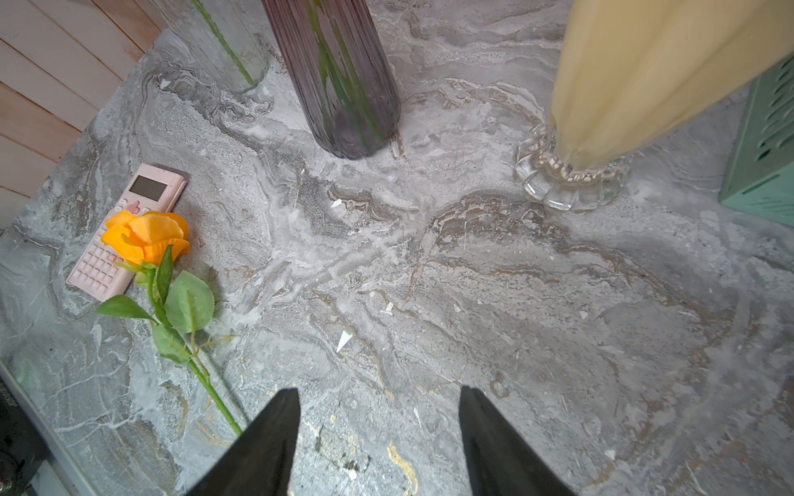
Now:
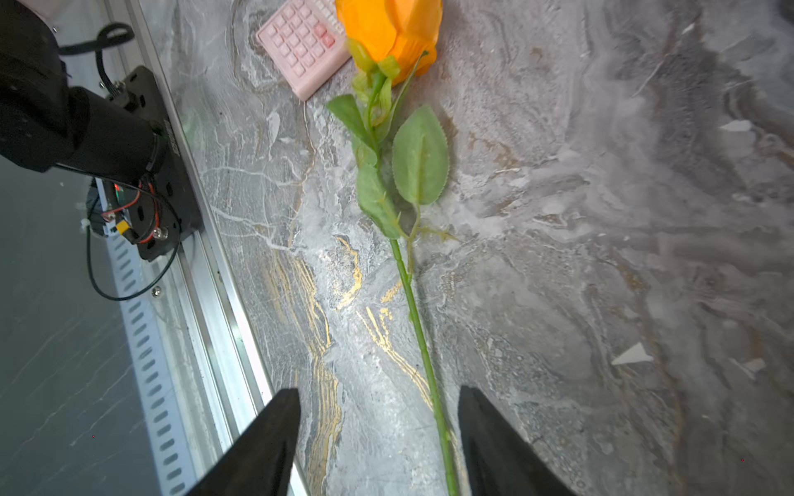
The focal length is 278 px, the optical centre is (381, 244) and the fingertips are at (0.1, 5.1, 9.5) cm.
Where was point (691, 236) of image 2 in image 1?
[341, 262]
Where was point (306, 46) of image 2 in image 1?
[104, 271]
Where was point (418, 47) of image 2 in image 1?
[164, 245]
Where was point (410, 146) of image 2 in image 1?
[179, 299]
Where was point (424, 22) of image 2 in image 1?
[164, 231]
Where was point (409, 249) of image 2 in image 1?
[211, 361]
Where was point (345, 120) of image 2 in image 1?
[113, 313]
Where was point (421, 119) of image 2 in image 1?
[182, 280]
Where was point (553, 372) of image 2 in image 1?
[313, 379]
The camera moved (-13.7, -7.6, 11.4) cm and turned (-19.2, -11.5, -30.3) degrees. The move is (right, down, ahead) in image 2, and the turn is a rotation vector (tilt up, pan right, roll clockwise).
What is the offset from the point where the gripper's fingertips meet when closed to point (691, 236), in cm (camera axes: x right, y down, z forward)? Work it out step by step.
Same point in image 1: (341, 262)
Lens distortion: small
Without the rotation = (341, 262) rotated by (19.2, 11.5, 30.3) degrees = (416, 162)
Disparity in x = 416 - 691 = -275 px
Pixels from centre = 416 - 381 = 35 px
Depth = (focal length * move right - pixels from centre * move ahead) / disparity = (278 * (-13.7) - 35 * 11.4) / (-275) = (-3808.6 - 399) / (-275) = -4207.6 / (-275) = 15.3 cm
Right of the camera = (x - centre x) * depth / focal length = (691 - 381) * 15.3 / 278 = 17.1 cm
Down from the camera = (y - centre y) * depth / focal length = (236 - 244) * 15.3 / 278 = -0.4 cm
From the fingertips = (right, down, depth) - fingertips = (17.1, -0.4, 15.3) - (0.1, 5.1, 9.5) = (17.0, -5.5, 5.8) cm
Between the fingers? no
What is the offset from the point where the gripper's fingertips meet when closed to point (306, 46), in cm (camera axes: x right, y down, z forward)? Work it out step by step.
Same point in image 1: (104, 271)
Lens distortion: small
Without the rotation = (104, 271) rotated by (19.2, 11.5, 30.3) degrees = (220, 60)
Disparity in x = 220 - 306 = -86 px
Pixels from centre = 220 - 381 = -161 px
Depth = (focal length * move right - pixels from centre * move ahead) / disparity = (278 * (-13.7) - (-161) * 11.4) / (-86) = (-3808.6 - (-1835.4)) / (-86) = -1973.2 / (-86) = 22.9 cm
Right of the camera: about -6.1 cm
Down from the camera: about -15.3 cm
From the fingertips = (right, down, depth) - fingertips = (-6.1, -15.3, 22.9) - (0.1, 5.1, 9.5) = (-6.2, -20.4, 13.4) cm
Between the fingers? no
